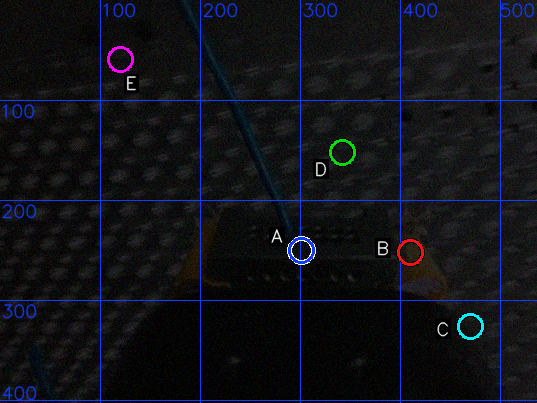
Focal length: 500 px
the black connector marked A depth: 11.3 centimetres
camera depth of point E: 27.0 centimetres
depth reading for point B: 11.7 centimetres
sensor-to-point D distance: 25.7 centimetres
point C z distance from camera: 27.0 centimetres
